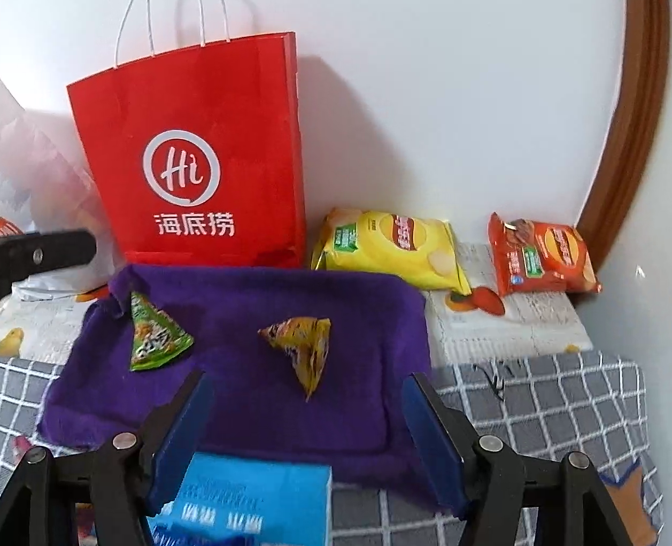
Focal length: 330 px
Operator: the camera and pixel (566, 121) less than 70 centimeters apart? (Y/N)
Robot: Y
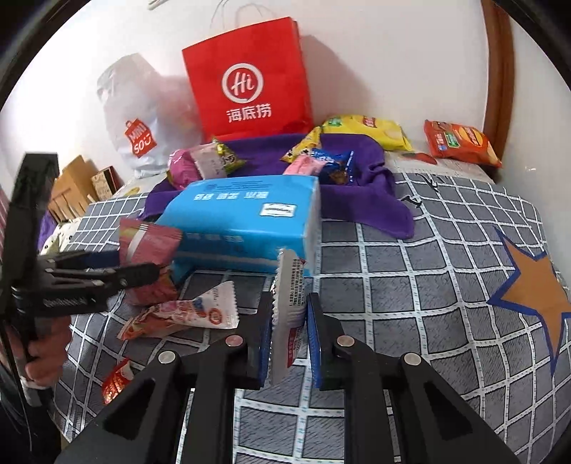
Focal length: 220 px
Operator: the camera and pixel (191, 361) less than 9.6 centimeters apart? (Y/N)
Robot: Y
